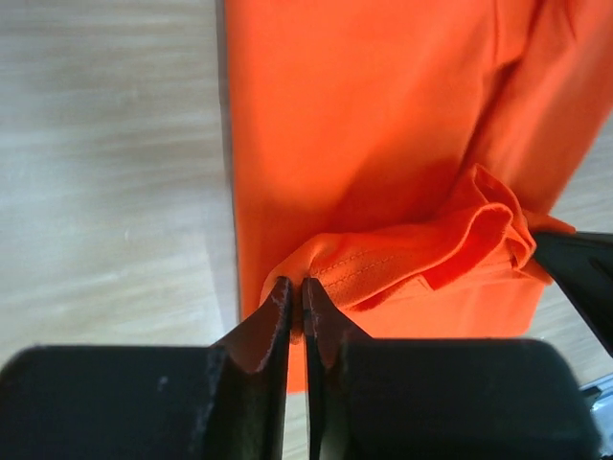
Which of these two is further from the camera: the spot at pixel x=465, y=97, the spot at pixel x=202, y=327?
The spot at pixel x=202, y=327.
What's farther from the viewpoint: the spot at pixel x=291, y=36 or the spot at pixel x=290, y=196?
The spot at pixel x=290, y=196.
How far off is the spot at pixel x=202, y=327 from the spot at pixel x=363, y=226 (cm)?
10.7 centimeters.
